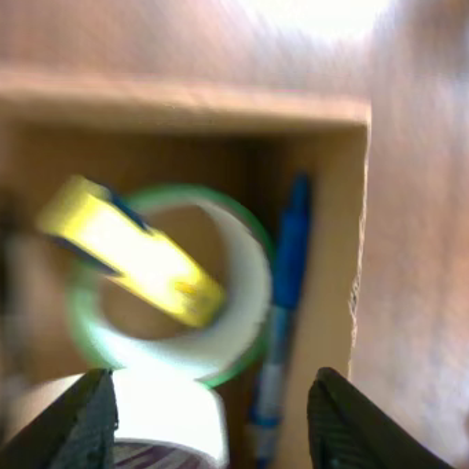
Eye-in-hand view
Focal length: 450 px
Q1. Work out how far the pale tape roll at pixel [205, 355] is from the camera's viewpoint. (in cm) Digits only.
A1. 21.2

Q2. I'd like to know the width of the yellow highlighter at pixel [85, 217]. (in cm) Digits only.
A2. 2.6

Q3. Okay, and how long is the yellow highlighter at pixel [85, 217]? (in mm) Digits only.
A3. 94

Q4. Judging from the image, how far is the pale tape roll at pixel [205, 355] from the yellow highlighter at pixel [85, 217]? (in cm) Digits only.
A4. 9.6

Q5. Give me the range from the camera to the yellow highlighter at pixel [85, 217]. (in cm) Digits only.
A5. 15.2

